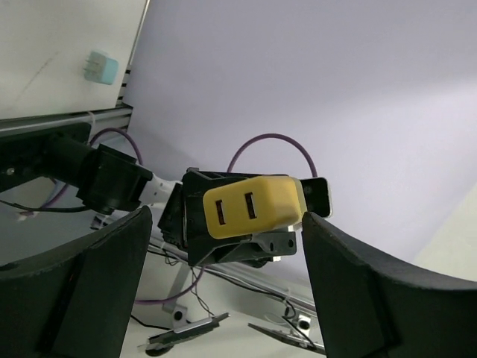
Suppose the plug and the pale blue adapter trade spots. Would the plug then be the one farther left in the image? yes
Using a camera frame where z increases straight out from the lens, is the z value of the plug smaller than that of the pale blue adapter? yes
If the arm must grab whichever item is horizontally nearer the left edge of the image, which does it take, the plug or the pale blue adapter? the pale blue adapter
